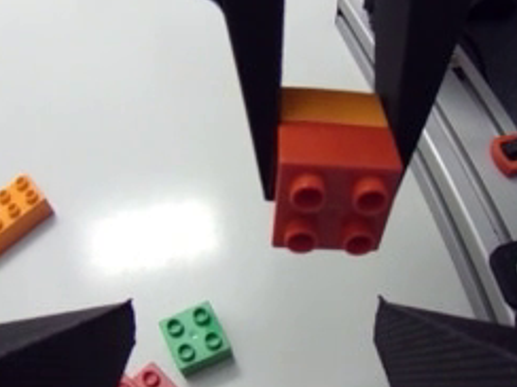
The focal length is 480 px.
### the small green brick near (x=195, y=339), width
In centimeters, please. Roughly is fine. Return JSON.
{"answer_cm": 3}

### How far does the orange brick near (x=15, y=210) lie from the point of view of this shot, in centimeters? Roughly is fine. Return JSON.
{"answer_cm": 30}

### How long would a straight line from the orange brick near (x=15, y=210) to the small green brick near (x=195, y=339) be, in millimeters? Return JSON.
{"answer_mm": 153}

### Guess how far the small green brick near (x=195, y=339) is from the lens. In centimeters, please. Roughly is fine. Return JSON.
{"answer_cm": 25}

